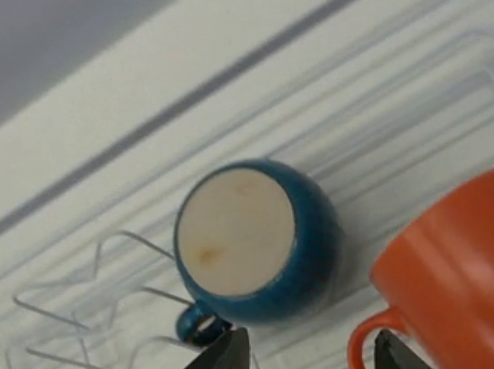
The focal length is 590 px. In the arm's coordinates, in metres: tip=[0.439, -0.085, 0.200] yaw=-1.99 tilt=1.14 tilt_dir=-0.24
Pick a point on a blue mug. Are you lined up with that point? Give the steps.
Blue mug: at (258, 233)
Spot straight below the gripper: (436, 364)
Gap right in the picture ≈ -0.064 m
Gap up in the picture ≈ 0.058 m
Picture right, in the arm's axes = (cos(yaw), sin(yaw)) = (cos(-1.99), sin(-1.99)) = (-0.407, -0.913)
Picture up, in the arm's axes = (-sin(yaw), cos(yaw)) = (0.913, -0.407)
Move = gap right × picture right + gap up × picture up = -0.064 × (-0.407, -0.913) + 0.058 × (0.913, -0.407) = (0.079, 0.035) m
Target = tip + move = (0.439, -0.085) + (0.079, 0.035) = (0.518, -0.050) m
Distance to move = √(0.079² + 0.035²) = 0.086 m
Lined up (within 0.02 m)? 0.086 ≥ 0.02, so no
